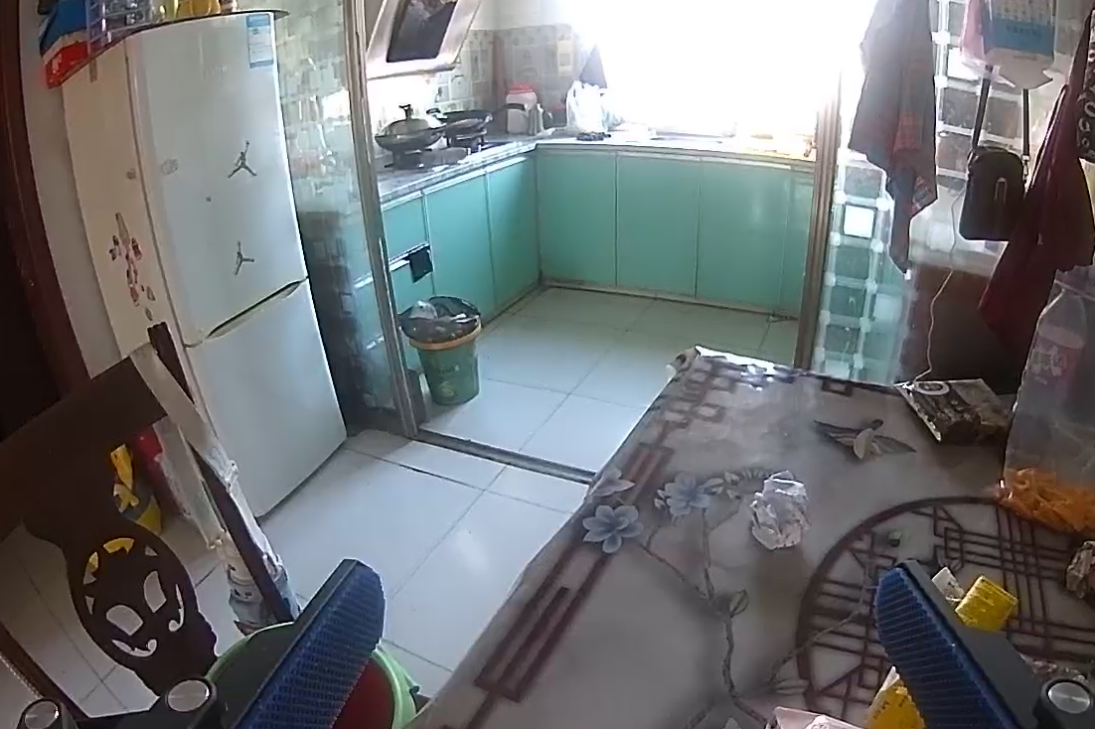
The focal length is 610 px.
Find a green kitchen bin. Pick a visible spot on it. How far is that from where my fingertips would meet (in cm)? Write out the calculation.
Where the fingertips would meet: at (630, 558), depth: about 13.1 cm
Green kitchen bin: at (444, 324), depth: about 207.0 cm
Forward = object depth - fingertip depth = 207.0 - 13.1 = 193.9 cm
Right of the fingertips: about -65.6 cm
Down from the fingertips: about -29.7 cm
Distance = sqrt(forward^2 + right^2 + down^2) = sqrt(193.9^2 + (-65.6)^2 + (-29.7)^2) = 206.8 cm
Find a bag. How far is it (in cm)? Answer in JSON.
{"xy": [997, 176], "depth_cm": 95.2}
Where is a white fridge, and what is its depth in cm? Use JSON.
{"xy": [174, 117], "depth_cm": 105.7}
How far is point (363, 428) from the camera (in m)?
2.05
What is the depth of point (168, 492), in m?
1.51
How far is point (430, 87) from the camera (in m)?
2.63
